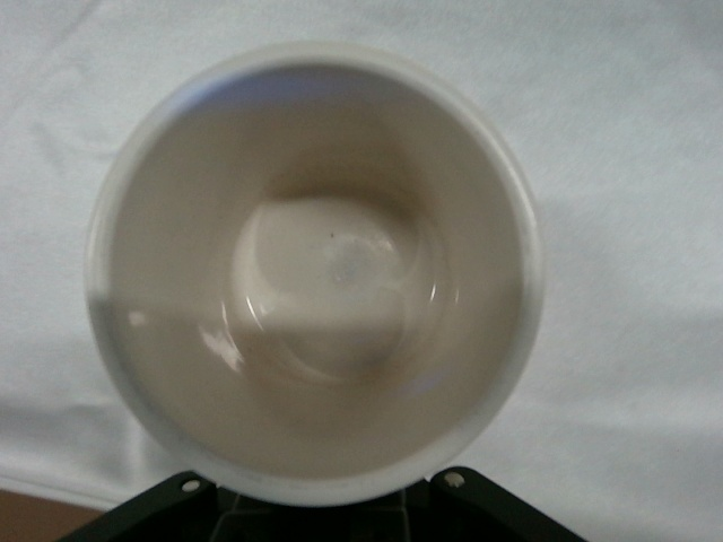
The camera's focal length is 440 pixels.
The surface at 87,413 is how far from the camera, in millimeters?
In this image, the depth of the surface at 87,413 is roughly 207 millimeters.
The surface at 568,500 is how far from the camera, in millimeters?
In this image, the depth of the surface at 568,500 is roughly 184 millimeters.
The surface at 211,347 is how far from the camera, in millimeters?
In this image, the depth of the surface at 211,347 is roughly 132 millimeters.
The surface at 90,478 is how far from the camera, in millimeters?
In this image, the depth of the surface at 90,478 is roughly 203 millimeters.
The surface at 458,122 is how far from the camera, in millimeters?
In this image, the depth of the surface at 458,122 is roughly 191 millimeters.
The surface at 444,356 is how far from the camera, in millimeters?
In this image, the depth of the surface at 444,356 is roughly 148 millimeters.
